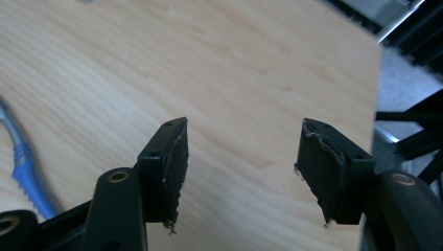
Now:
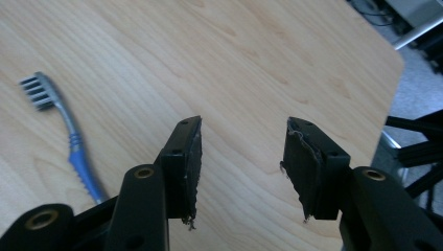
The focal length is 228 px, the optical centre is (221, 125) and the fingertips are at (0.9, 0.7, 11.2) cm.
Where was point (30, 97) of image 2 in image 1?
out of view
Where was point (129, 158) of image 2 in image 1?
[93, 167]
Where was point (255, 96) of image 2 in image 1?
[233, 88]
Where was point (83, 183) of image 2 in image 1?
[30, 201]
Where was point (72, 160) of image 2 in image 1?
[17, 175]
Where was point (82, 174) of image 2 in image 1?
[29, 190]
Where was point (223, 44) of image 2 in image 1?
[192, 42]
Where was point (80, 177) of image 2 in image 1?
[27, 194]
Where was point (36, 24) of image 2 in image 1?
out of view
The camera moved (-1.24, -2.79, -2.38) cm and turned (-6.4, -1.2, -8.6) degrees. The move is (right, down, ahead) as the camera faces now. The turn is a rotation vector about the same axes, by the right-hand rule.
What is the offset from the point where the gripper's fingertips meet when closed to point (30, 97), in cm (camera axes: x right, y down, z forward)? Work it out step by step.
Same point in image 1: out of view, so can't triangulate
Estimated depth ≈ 16.0 cm
Right of the camera = (x − centre x) × depth ÷ focal length = (30 − 221) × 16.0 ÷ 228 = -13.4 cm
Down from the camera = (y − centre y) × depth ÷ focal length = (97 − 125) × 16.0 ÷ 228 = -2.0 cm
Offset = (right, down, depth) − fingertips = (-13.4, -2.0, 16.0) − (0.9, 0.7, 11.2) = (-14.3, -2.7, 4.8) cm
If I closed now, would that point be between the fingertips? no
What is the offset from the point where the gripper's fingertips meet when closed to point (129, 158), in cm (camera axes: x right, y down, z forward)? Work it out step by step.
Same point in image 1: (93, 167)
Lens distortion: small
With the camera's turn undone = (93, 167) rotated by (6.4, 1.2, 8.6) degrees = (98, 122)
Parallax in y = 122 − 158 = -36 px
Pixels from centre = 122 − 125 = -3 px
Depth = (focal length × move down − pixels from centre × move ahead) ÷ parallax = (228 × (-2.79) − (-3) × (-2.38)) ÷ (-36) = (-636.12 − 7.14) ÷ (-36) = -643.26 ÷ (-36) = 17.9 cm
Right of the camera = (x − centre x) × depth ÷ focal length = (129 − 221) × 17.9 ÷ 228 = -7.2 cm
Down from the camera = (y − centre y) × depth ÷ focal length = (158 − 125) × 17.9 ÷ 228 = 2.6 cm
Offset = (right, down, depth) − fingertips = (-7.2, 2.6, 17.9) − (0.9, 0.7, 11.2) = (-8.1, 1.9, 6.7) cm
If I closed now, would that point be between the fingertips? no
